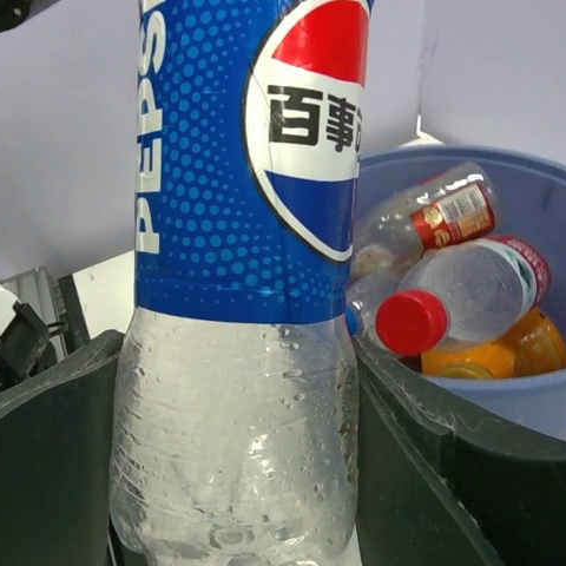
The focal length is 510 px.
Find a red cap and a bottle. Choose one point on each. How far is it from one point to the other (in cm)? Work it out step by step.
Red cap: pixel (412, 317), depth ≈ 24.7 cm
Bottle: pixel (235, 474), depth ≈ 9.9 cm
Difference in the image plane ≈ 8.5 cm
Depth difference = 24.7 - 9.9 = 14.8 cm
Distance = sqrt(difference in the image plane^2 + depth difference^2) = sqrt(8.5^2 + 14.8^2) = 17.1 cm
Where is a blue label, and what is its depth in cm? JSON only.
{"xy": [252, 64], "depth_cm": 9.2}
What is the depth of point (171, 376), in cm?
10.1
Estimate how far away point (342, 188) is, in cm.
10.3
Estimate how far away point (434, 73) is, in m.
0.901
